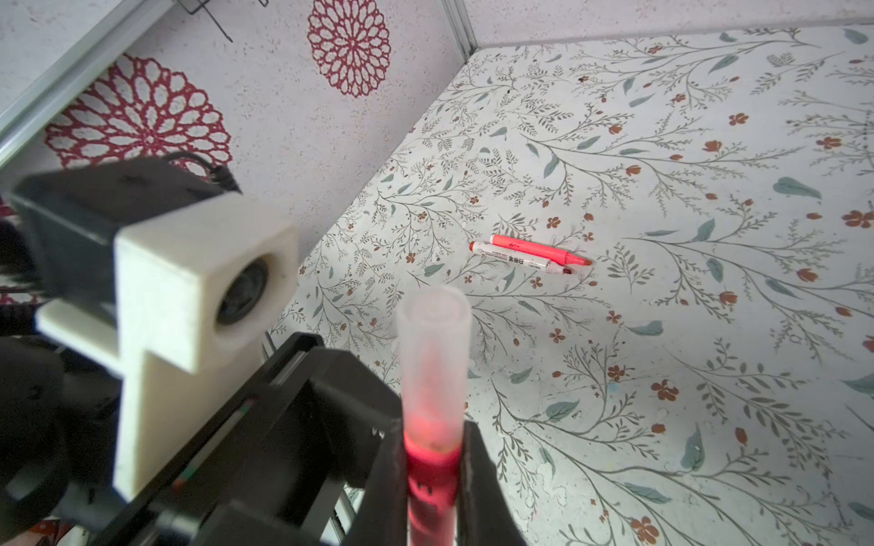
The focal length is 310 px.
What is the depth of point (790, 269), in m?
0.251
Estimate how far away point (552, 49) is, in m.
0.550
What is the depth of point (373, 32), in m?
0.605
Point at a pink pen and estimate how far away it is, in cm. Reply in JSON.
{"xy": [551, 253], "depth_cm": 34.6}
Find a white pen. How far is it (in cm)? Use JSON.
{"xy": [514, 256], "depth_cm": 36.5}
